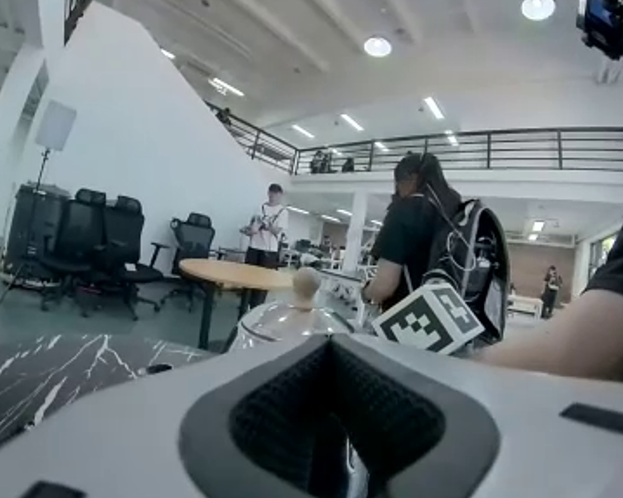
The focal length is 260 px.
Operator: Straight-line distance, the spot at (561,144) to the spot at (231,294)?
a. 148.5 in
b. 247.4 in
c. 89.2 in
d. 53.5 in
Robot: b
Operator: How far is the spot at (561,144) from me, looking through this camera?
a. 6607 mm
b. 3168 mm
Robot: b
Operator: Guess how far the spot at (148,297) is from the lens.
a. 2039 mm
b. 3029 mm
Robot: b
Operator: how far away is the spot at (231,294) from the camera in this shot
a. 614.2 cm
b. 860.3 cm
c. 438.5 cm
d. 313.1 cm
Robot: c
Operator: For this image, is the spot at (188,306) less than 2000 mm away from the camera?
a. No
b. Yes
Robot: a
